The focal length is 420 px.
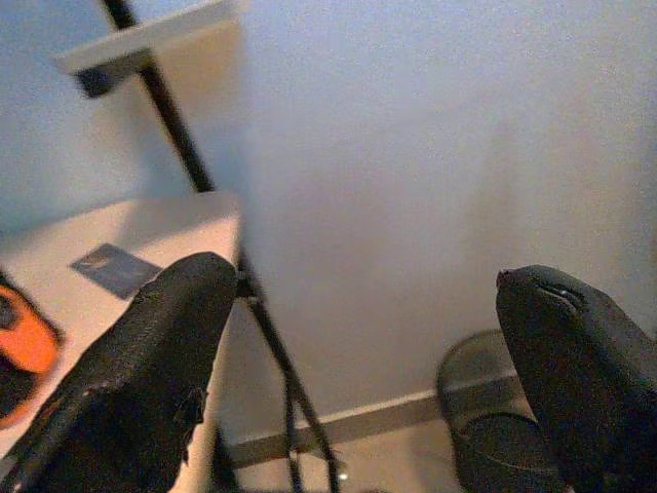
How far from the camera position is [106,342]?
0.213ft

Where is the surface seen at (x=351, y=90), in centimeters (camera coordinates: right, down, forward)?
(2.4, -19.0, 50.0)

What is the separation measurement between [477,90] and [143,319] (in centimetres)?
53.9

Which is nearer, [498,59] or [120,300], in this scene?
[120,300]

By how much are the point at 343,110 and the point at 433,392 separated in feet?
2.006

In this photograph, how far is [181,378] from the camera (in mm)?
71

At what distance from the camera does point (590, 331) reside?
6.9 cm

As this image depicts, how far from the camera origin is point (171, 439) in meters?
0.069

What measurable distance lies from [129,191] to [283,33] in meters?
0.265

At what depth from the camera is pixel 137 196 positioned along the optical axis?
20.52 inches

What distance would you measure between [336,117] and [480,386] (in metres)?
0.633

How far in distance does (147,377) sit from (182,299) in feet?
0.053

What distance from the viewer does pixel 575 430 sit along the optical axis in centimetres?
7.0

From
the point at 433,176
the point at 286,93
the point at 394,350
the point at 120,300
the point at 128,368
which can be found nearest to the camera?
the point at 128,368

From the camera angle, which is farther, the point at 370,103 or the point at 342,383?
the point at 342,383

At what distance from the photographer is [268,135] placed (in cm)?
51.2

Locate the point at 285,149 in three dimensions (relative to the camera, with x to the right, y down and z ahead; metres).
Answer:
(-0.058, -0.126, 0.527)

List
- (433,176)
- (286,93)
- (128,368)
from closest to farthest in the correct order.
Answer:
(128,368) → (286,93) → (433,176)

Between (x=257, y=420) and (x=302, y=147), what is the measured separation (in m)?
0.559

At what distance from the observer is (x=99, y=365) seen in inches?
2.39

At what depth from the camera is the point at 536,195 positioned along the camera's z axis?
2.006 feet

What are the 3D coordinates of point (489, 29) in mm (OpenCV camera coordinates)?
(182, -254, 479)

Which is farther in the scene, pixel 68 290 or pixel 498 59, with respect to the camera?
pixel 498 59
